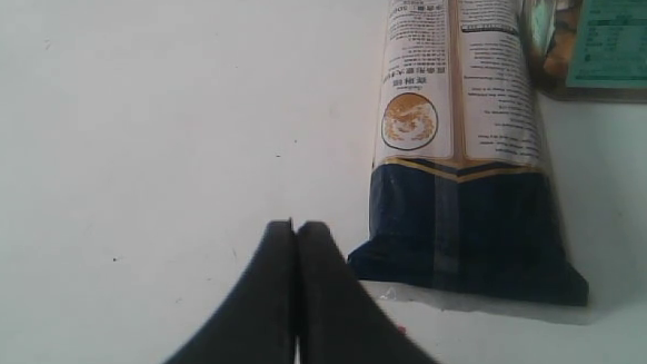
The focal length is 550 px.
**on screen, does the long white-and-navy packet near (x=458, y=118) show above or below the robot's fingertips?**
Above

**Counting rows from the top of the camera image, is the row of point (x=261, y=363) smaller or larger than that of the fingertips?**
Larger

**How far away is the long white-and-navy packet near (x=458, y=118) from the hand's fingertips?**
Around 7.3 inches

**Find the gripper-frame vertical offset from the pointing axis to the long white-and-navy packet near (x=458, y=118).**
Down: 1.1 inches

